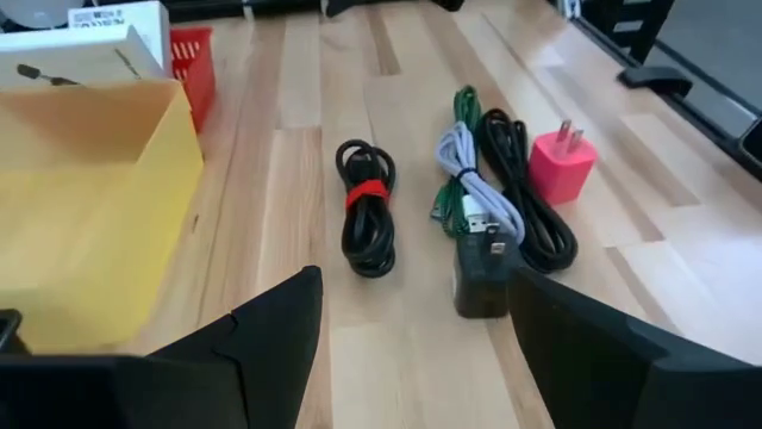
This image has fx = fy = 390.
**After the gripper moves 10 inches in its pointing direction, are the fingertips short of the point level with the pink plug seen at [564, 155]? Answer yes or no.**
no

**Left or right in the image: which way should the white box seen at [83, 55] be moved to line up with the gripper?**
right

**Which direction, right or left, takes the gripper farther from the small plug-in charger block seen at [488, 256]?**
left

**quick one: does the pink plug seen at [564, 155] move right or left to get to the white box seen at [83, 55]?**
left

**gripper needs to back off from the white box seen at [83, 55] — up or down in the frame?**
down

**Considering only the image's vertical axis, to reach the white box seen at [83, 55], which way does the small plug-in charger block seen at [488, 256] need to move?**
up

